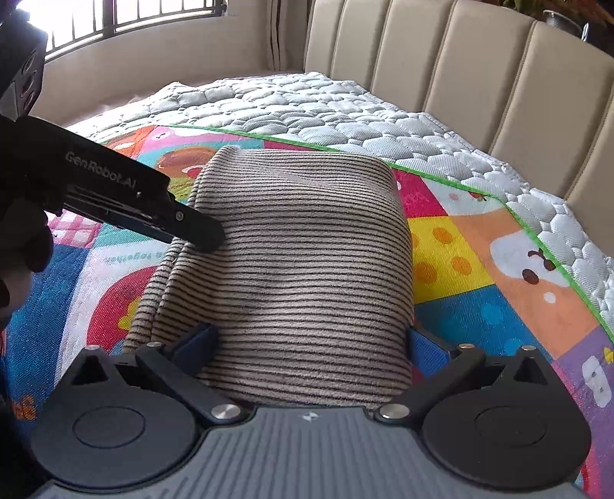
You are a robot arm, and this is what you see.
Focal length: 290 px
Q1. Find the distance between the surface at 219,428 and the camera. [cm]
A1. 5.2 centimeters

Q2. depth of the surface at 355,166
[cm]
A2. 18.2 centimeters

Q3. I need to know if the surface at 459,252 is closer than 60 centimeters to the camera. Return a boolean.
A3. true

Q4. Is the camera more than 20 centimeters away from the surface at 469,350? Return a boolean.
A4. false

